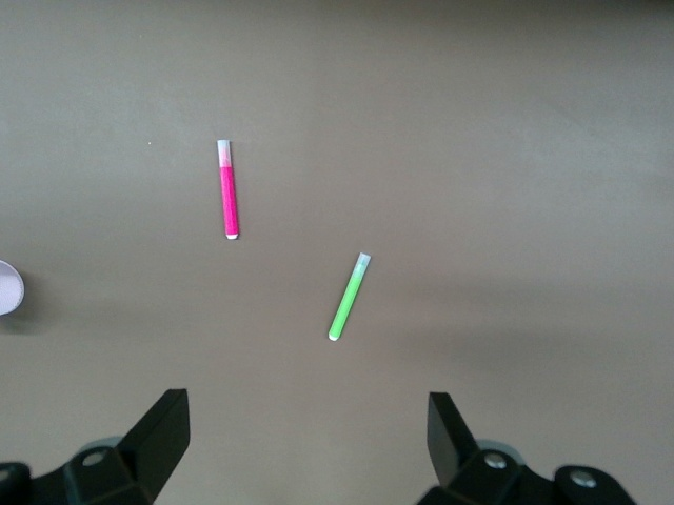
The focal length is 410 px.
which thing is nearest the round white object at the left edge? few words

the pink marker

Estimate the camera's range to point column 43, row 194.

55.8 cm.

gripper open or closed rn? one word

Open

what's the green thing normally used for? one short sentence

It looks like a marker, used for drawing or colouring.

